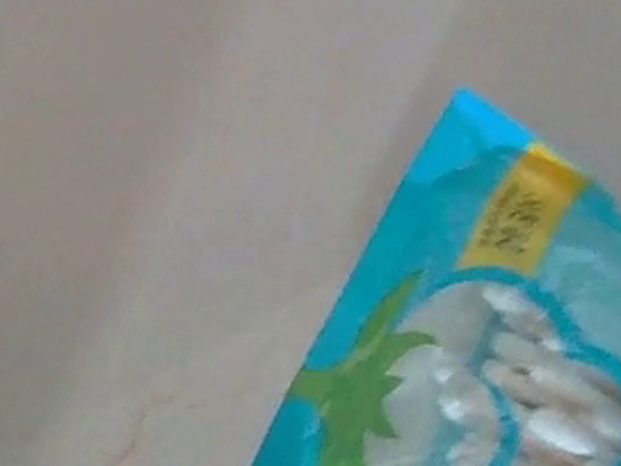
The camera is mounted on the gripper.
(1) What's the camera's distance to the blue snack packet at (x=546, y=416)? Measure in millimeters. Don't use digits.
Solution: One hundred seventy-two millimetres
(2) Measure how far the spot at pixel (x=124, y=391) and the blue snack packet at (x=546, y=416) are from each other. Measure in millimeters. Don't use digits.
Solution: Eighty-one millimetres
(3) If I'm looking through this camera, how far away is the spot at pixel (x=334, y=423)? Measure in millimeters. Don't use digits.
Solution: One hundred seventy-six millimetres
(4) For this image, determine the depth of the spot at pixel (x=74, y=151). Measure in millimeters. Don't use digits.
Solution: Two hundred four millimetres
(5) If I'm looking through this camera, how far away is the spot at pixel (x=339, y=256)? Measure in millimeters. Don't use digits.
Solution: One hundred ninety-seven millimetres
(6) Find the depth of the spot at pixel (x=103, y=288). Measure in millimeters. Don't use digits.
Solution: One hundred ninety-two millimetres
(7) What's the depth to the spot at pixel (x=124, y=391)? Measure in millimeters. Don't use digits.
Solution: One hundred eighty-four millimetres
